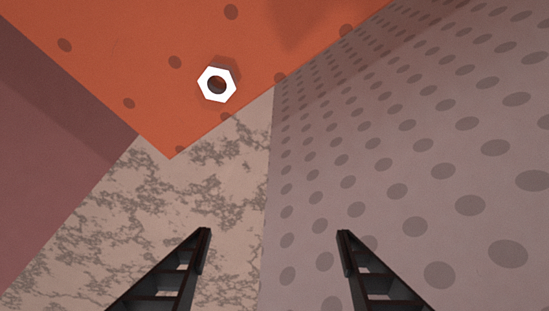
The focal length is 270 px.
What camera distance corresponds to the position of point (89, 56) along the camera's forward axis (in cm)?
21.4

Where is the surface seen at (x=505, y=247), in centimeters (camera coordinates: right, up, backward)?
(16.3, -6.5, -19.1)

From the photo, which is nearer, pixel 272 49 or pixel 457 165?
pixel 272 49

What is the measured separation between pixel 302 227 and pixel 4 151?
0.522m

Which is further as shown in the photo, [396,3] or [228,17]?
[396,3]

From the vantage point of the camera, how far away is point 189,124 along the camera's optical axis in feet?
0.811

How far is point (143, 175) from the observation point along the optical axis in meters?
1.102

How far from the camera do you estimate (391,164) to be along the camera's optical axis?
0.311m

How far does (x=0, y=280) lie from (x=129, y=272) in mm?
1288

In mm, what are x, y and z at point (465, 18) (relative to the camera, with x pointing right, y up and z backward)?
(301, 216, -427)

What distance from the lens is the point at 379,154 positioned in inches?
13.18

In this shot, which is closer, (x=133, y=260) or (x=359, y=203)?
(x=359, y=203)

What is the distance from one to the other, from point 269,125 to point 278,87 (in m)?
0.196

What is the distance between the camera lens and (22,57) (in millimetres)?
574

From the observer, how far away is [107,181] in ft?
3.692

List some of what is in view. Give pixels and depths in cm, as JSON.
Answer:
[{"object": "nut", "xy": [213, 90], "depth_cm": 22.0}]

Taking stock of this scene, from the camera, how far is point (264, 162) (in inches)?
41.31

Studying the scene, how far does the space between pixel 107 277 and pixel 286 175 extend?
161.7 centimetres
